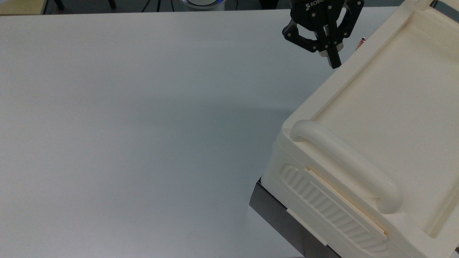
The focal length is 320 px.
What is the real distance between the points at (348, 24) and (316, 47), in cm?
5.7
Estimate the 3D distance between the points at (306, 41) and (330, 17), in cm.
4.9
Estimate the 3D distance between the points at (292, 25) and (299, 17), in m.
0.018
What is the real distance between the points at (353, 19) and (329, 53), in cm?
6.0
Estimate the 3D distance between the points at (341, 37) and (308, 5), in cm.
7.7
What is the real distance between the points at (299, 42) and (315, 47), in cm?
2.8
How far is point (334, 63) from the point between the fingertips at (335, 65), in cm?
0.9
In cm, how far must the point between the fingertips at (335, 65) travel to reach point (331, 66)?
1.2
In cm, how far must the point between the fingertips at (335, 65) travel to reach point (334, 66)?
1.2
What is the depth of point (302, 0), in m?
0.456
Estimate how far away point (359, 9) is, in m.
0.479
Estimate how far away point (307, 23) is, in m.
0.490
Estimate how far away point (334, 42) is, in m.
0.505
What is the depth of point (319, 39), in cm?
50.3
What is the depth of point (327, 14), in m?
0.478
